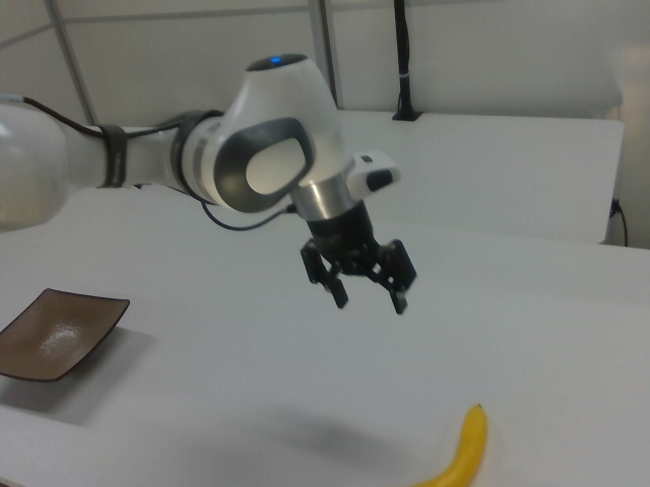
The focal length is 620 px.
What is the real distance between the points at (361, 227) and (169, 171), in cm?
22.9
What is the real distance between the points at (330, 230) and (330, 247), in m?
0.024
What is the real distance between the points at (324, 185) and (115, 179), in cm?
22.2
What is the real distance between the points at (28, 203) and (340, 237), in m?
0.347
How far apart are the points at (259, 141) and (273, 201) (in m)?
0.068
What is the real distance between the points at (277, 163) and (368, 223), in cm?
16.9
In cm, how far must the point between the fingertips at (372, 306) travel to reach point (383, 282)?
6.9
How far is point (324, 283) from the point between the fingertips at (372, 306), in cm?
7.1
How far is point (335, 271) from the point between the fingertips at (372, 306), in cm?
7.8
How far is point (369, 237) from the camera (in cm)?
74.4
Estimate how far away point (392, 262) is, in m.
0.737
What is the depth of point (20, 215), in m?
0.492
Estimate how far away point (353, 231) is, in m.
0.726
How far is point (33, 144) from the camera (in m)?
0.485
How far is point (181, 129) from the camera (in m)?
0.676
